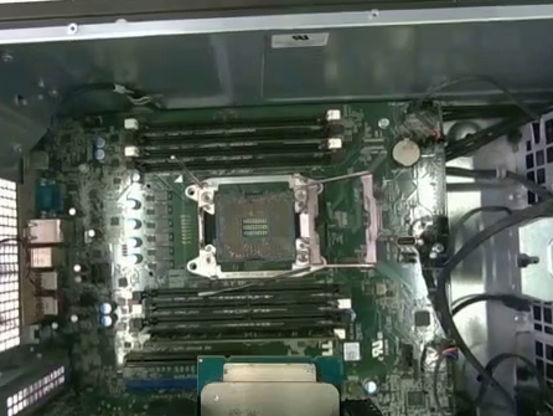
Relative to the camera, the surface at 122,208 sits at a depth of 37 centimeters.
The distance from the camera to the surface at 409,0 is 23 centimeters.
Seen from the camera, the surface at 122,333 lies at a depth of 36 centimeters.
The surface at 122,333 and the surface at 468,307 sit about 26 centimeters from each other.
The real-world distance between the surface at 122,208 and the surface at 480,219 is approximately 28 centimeters.
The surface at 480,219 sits 39 centimeters from the camera.
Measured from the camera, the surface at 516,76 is 34 centimeters away.
